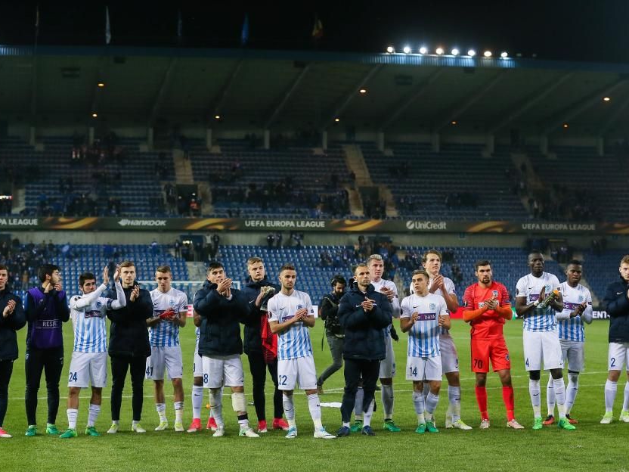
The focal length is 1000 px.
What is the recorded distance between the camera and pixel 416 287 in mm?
13277

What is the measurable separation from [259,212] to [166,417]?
1691 inches

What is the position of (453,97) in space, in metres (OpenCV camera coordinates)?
(8.38, -8.29, 59.72)

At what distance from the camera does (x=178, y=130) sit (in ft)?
204

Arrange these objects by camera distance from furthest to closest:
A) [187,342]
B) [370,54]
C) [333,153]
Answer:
[333,153] → [370,54] → [187,342]

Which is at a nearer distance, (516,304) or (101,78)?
(516,304)

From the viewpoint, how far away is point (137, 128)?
62.2 metres

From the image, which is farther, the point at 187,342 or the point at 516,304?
the point at 187,342

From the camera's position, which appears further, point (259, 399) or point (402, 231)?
point (402, 231)

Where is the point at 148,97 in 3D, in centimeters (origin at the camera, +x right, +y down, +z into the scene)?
(-960, -803, 5782)

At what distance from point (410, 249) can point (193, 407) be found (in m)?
46.0

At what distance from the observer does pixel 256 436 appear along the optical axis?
12670 millimetres

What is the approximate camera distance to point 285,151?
6291 cm

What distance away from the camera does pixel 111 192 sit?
57851 millimetres

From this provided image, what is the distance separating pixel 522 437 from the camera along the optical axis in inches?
491

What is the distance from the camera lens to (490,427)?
13409 millimetres

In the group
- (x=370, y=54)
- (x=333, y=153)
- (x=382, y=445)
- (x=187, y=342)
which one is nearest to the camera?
(x=382, y=445)

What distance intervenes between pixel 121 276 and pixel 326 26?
4500 cm

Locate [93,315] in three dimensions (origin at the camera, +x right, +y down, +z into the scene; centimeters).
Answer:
(-292, 105, 1320)

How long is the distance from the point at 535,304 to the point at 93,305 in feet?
19.5

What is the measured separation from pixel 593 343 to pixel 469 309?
20643 millimetres

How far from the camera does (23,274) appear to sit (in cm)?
5008

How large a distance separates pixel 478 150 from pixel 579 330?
5282 cm
